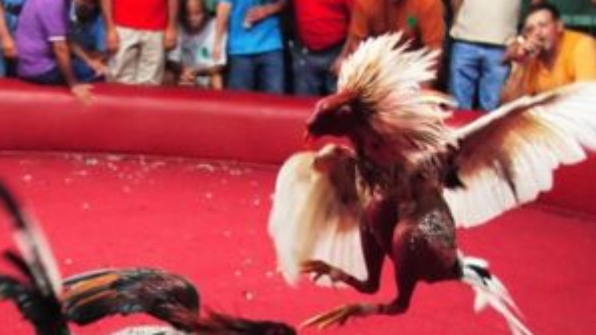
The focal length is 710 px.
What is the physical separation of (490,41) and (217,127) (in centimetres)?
156

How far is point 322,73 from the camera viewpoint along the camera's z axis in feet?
14.1

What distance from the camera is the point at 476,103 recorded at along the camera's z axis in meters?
4.15

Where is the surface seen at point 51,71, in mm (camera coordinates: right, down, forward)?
(-1335, -520, 3767)

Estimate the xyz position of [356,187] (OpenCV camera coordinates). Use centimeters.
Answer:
(9, 3, 114)

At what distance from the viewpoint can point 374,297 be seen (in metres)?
2.25

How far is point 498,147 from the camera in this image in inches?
43.5

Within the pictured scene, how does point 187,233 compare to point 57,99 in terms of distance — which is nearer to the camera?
point 187,233

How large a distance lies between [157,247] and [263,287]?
0.49 metres

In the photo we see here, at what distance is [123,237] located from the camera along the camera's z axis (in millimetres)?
2629

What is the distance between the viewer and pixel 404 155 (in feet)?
3.27

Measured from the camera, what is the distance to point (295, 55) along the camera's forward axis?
14.3 feet

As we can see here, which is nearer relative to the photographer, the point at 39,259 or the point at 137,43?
the point at 39,259

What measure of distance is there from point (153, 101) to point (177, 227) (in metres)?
1.17

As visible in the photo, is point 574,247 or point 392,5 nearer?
point 574,247

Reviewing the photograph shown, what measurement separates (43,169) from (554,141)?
2.91 m

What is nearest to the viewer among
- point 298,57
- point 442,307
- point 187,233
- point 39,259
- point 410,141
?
point 39,259

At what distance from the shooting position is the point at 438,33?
380 cm

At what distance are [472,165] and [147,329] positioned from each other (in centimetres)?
55

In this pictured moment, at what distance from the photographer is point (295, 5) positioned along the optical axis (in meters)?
4.17

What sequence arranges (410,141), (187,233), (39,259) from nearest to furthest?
(39,259) < (410,141) < (187,233)

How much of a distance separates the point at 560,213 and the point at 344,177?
2531mm

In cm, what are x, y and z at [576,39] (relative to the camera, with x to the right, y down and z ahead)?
(124, -57, 329)
